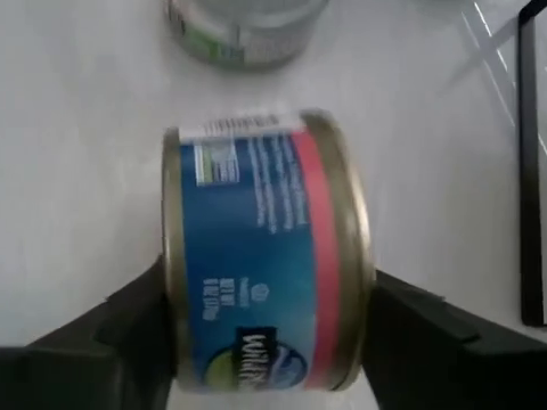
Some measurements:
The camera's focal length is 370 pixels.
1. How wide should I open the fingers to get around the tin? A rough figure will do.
Around 4 centimeters, I'd say.
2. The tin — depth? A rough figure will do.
Around 8 centimeters.
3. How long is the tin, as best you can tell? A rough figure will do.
I make the tin about 7 centimeters.
